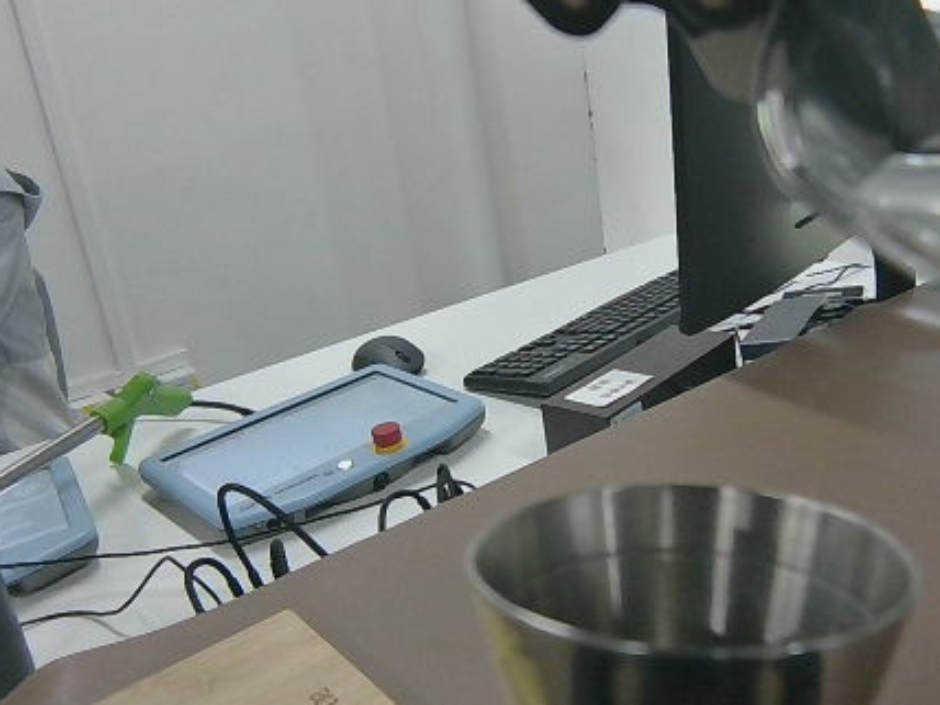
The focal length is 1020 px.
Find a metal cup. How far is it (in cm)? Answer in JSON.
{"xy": [728, 664], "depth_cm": 8.9}
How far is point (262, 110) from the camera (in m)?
2.555
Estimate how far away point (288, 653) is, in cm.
55.0
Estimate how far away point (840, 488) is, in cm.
68.3
